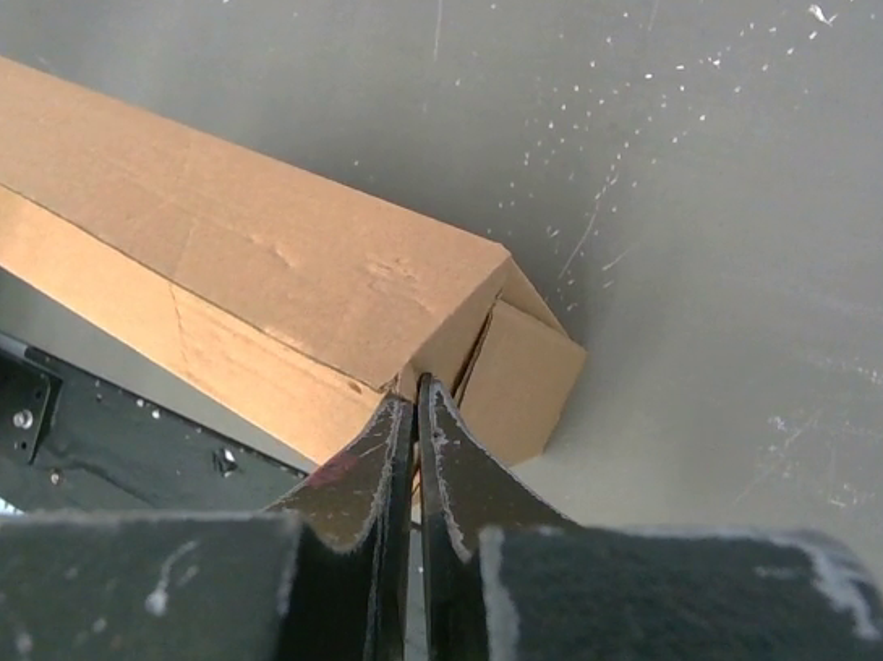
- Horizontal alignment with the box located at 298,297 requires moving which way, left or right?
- The answer is left.
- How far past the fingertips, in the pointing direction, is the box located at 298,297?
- Something like 2.7 centimetres.
